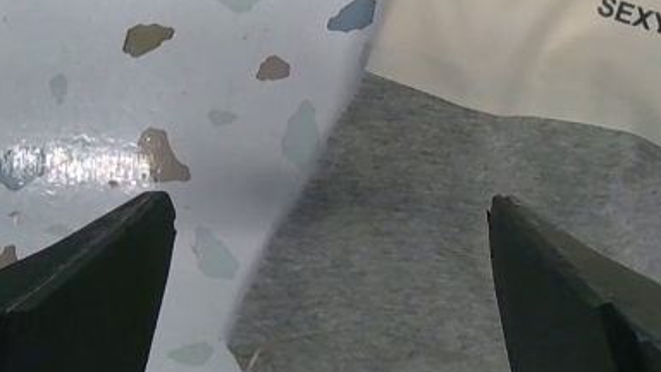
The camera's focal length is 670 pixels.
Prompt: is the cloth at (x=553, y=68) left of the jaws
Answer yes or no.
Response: no

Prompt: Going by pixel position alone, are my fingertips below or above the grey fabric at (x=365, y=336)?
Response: above

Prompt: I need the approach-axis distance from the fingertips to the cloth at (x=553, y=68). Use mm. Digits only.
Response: 70

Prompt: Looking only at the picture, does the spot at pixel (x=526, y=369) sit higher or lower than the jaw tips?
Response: lower

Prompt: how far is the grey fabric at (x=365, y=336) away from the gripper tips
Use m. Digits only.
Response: 0.091

